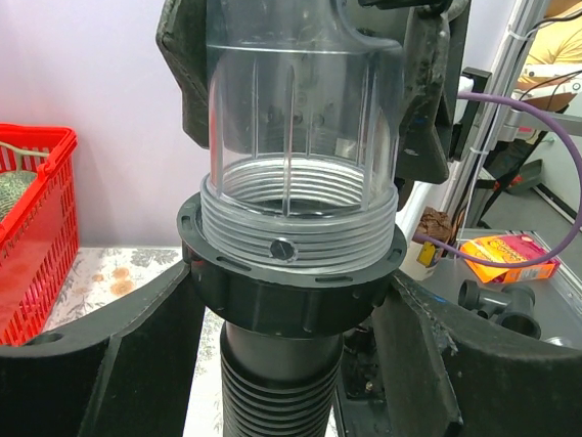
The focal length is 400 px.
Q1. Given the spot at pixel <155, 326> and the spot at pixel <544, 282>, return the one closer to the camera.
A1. The spot at pixel <155, 326>

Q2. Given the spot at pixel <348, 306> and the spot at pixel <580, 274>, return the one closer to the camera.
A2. The spot at pixel <348, 306>

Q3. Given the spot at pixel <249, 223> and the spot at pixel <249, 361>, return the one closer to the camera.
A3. The spot at pixel <249, 223>

